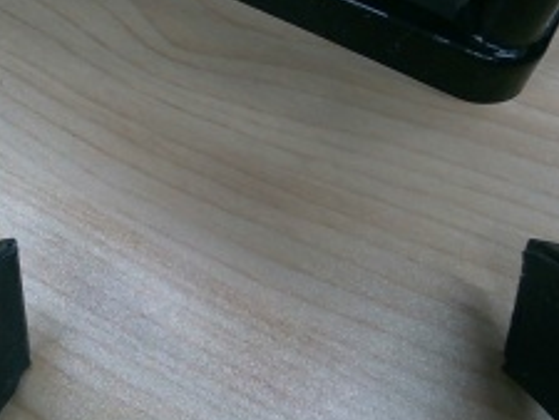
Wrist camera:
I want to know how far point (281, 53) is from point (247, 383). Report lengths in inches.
3 in
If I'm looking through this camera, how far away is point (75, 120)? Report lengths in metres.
0.12 m
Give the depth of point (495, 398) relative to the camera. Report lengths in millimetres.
99 mm
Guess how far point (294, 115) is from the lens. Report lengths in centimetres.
13 cm
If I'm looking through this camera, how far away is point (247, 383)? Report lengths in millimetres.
96 mm
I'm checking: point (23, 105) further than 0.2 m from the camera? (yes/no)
no
